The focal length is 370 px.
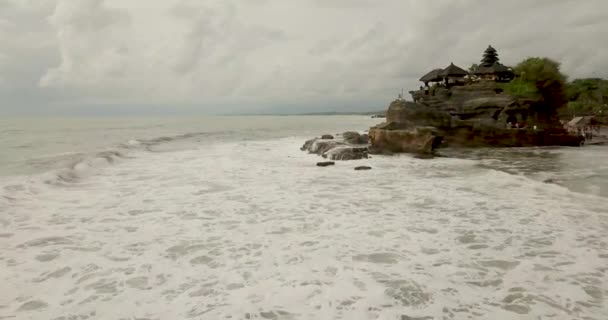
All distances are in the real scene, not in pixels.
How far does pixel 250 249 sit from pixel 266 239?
750 mm

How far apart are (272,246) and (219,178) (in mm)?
10498

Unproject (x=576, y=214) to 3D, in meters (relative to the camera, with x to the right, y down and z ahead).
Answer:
(7.85, 1.57, 10.66)

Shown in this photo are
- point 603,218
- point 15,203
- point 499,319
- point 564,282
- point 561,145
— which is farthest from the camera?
point 561,145

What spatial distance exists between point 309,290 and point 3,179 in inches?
685

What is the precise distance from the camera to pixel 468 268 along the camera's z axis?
7.10m

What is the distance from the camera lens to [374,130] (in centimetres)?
3056

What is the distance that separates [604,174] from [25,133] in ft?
245

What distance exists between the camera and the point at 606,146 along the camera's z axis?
32.8 m

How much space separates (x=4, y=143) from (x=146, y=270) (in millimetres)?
44217

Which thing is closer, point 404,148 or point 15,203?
point 15,203

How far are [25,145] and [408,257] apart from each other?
43094 mm

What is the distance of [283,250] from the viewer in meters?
8.23

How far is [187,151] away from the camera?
3353 cm

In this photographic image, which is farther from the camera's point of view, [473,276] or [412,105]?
[412,105]

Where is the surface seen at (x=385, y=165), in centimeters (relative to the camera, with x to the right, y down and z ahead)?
(495, 33, 2245)

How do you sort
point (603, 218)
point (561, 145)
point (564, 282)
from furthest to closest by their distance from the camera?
point (561, 145), point (603, 218), point (564, 282)

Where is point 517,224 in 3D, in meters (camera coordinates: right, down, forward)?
(5.69, 1.72, 9.86)

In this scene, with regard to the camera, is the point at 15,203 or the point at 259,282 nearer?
the point at 259,282

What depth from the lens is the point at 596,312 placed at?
17.7 ft

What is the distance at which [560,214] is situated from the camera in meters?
10.7

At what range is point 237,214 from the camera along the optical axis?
11.4 m

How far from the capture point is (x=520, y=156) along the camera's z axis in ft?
86.4
